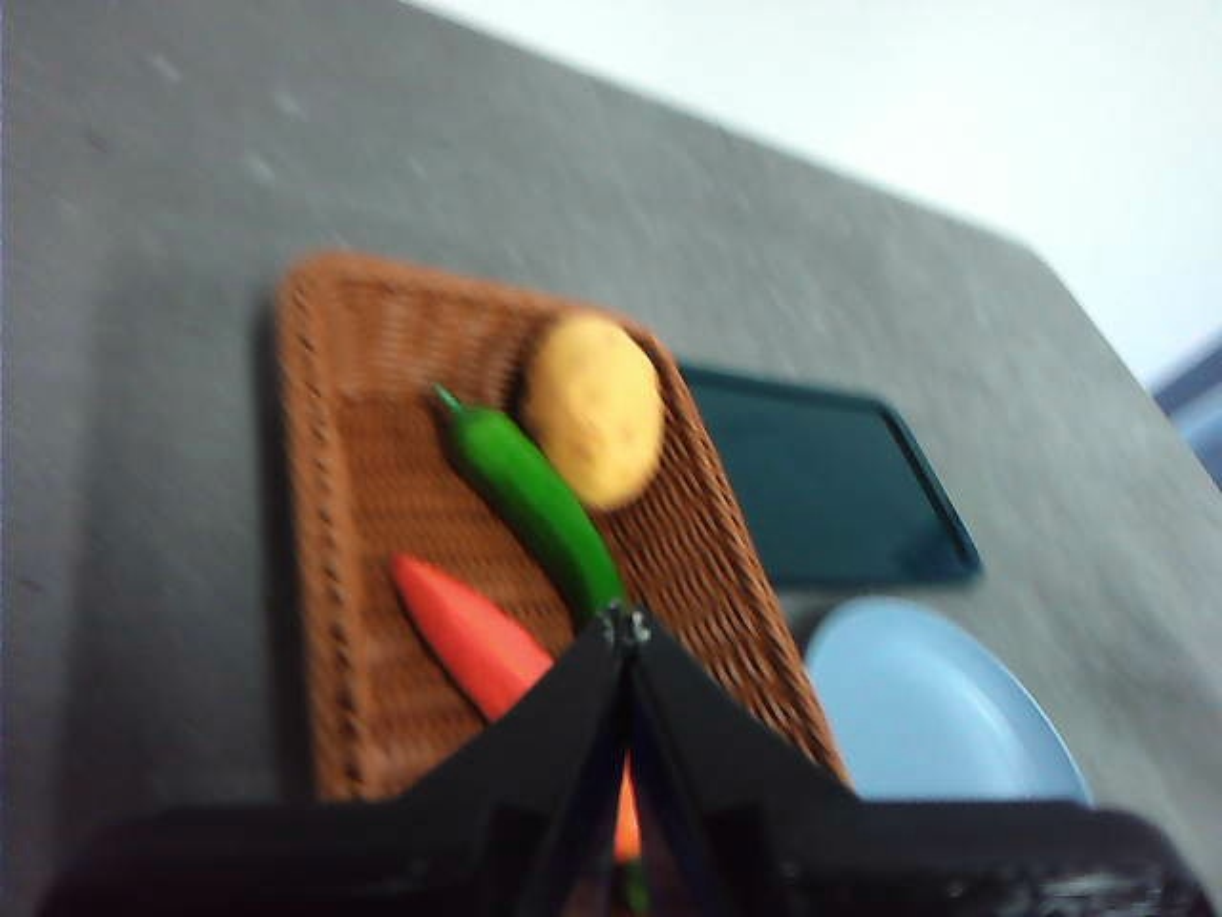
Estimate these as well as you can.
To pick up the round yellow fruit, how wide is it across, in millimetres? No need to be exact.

67 millimeters

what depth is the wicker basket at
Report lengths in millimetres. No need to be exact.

276 millimeters

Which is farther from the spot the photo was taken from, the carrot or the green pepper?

the green pepper

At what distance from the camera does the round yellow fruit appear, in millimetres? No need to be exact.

381 millimeters

